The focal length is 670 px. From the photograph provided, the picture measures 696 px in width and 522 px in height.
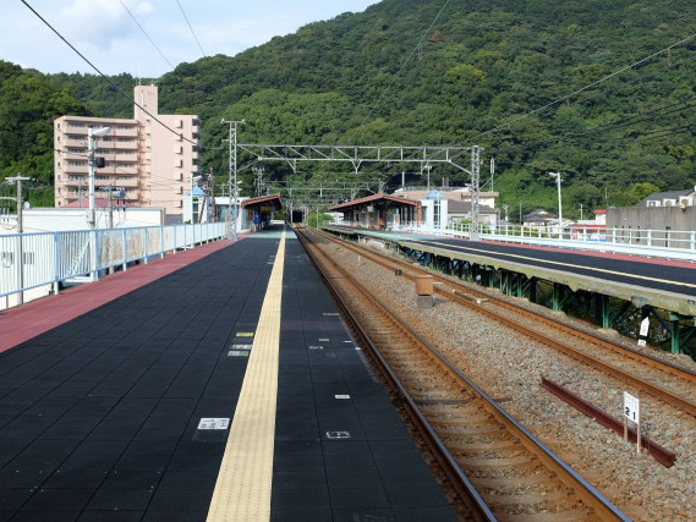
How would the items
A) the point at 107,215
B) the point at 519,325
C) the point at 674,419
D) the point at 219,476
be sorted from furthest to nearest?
the point at 107,215, the point at 519,325, the point at 674,419, the point at 219,476

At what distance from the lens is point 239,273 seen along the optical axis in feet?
67.7

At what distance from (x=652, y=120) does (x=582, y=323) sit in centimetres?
5845

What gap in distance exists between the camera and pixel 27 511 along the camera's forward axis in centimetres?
404

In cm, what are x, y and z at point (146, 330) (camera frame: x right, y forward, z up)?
(-309, 1028, -107)

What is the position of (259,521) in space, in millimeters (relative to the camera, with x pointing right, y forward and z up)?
(-519, 3952, -1537)

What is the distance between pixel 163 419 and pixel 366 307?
9822mm

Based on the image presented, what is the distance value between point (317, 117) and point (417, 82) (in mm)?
16966

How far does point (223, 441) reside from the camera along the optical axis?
5.29 m

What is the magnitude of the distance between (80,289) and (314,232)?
64.4m

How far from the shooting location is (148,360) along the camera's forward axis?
8.27 metres

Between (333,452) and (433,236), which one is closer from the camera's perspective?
(333,452)

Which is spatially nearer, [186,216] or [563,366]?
[563,366]

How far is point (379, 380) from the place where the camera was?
25.6ft

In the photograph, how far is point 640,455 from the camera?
594cm

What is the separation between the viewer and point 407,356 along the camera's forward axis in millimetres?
10073

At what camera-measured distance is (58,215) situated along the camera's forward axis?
43.4 meters

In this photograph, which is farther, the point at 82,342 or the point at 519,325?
the point at 519,325

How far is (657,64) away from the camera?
65.1 m

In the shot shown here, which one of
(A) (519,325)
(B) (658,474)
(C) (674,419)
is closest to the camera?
(B) (658,474)

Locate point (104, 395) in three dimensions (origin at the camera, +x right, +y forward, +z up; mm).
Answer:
(-2398, 6624, -1326)

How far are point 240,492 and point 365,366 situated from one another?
4.06 m

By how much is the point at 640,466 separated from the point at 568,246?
83.1 ft
